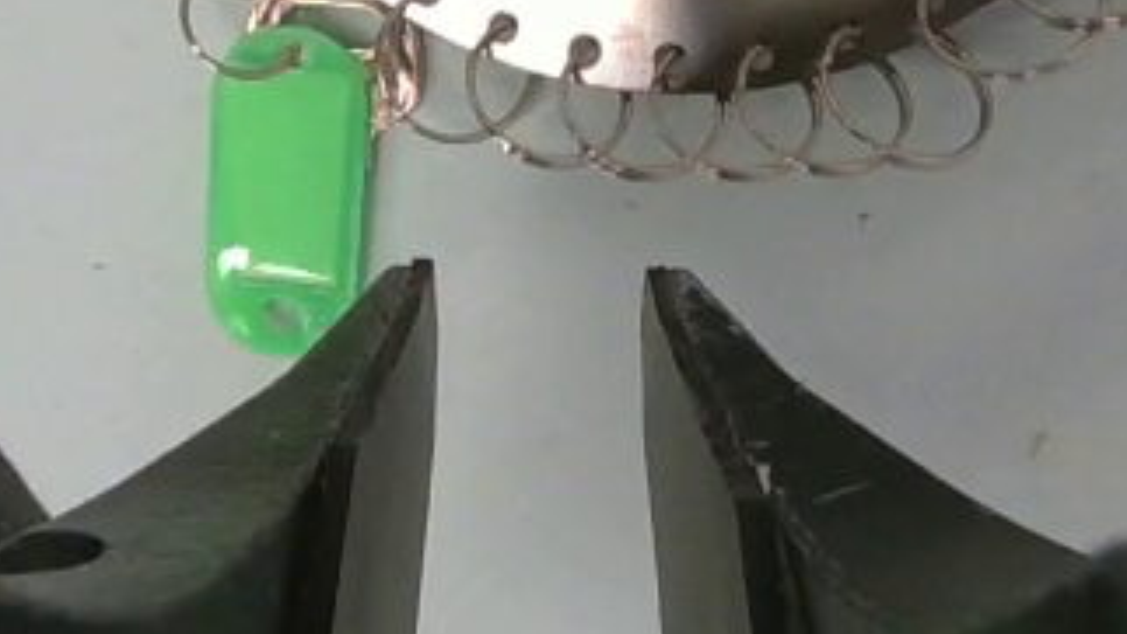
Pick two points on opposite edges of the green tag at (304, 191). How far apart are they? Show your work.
Physical size ≈ 2.2 cm
Edge pixels: (212, 187), (366, 194)
Size in pixels = √((366 - 212)² + (194 - 187)²) = 154 px
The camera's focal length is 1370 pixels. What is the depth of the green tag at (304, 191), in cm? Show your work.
Depth = focal length × physical size / size in pixels = 1370 × 2.2 / 154 = 19.6 cm
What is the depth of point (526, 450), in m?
0.21
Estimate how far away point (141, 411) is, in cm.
21.7
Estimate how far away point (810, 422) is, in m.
0.10
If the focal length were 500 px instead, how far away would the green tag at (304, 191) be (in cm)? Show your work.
Depth = focal length × physical size / size in pixels = 500 × 2.2 / 154 = 7.1 cm
